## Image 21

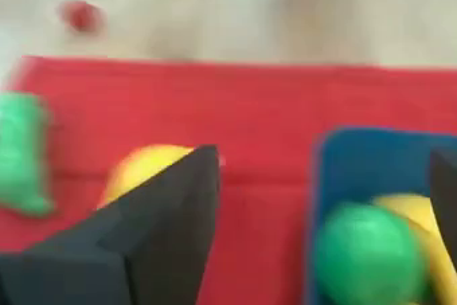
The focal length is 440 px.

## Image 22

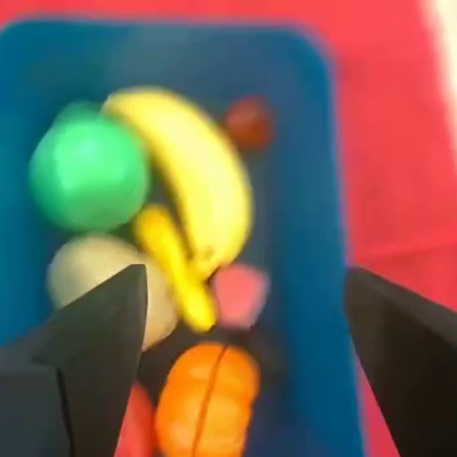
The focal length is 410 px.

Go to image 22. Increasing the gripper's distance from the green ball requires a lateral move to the right.
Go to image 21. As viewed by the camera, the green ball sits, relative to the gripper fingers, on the right.
